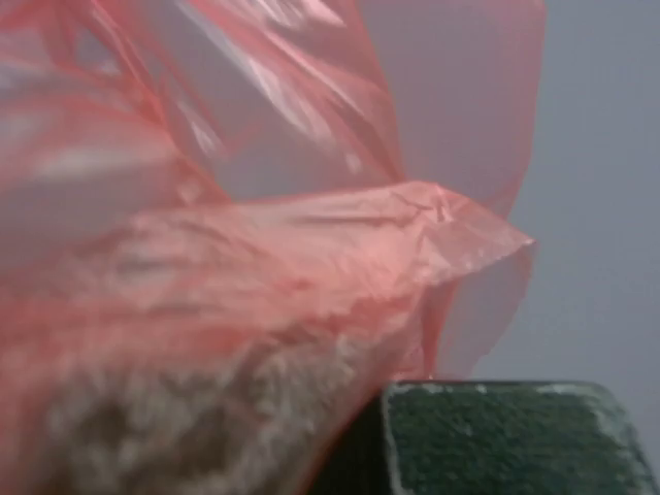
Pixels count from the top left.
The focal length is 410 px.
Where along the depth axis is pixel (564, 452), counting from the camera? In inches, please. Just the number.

1

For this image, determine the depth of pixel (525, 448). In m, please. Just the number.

0.03

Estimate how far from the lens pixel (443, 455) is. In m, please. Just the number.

0.03

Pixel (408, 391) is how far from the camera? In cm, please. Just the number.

3

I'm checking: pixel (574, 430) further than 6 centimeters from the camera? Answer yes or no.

no

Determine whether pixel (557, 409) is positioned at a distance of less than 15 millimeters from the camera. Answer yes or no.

no

